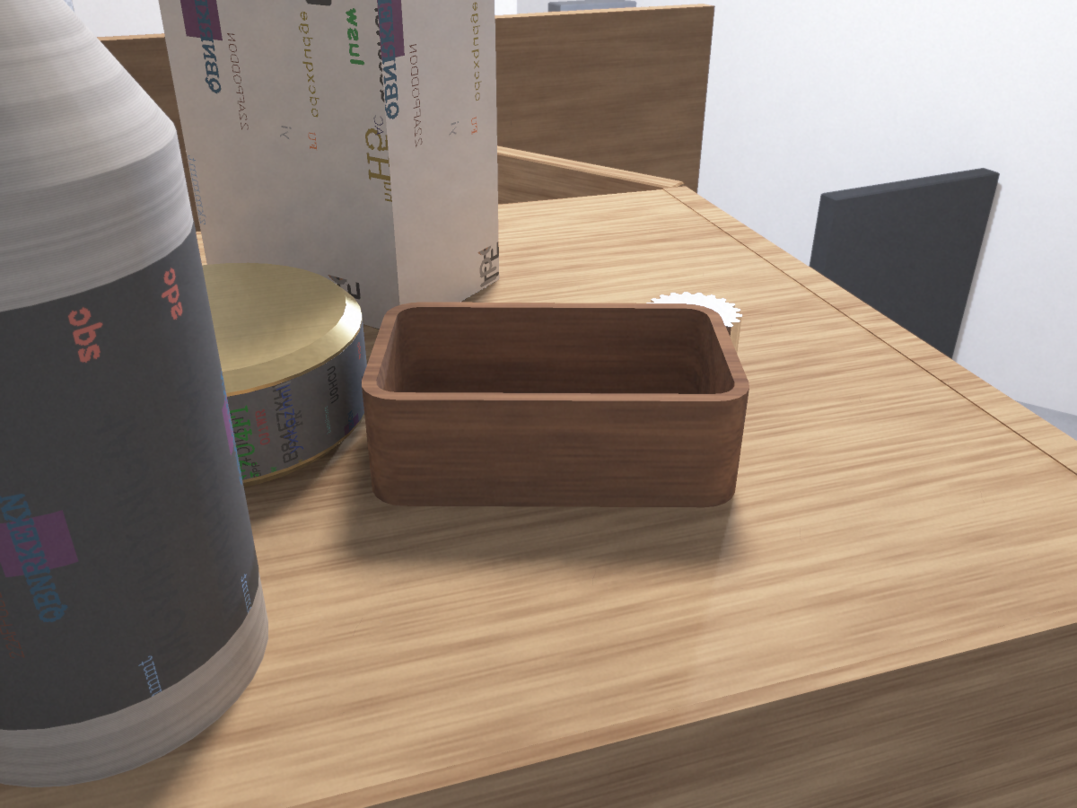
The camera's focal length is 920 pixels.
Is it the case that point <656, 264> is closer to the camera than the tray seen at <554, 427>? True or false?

false

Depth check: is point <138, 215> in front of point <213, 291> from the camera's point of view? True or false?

true

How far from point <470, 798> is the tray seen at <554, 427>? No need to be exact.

It's about 0.09 m.

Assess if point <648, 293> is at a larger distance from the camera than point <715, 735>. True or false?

true

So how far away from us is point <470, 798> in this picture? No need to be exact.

I'd say 0.17 m.

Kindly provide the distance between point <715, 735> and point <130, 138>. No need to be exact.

Roughly 0.15 m.

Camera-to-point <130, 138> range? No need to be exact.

Around 0.13 m.

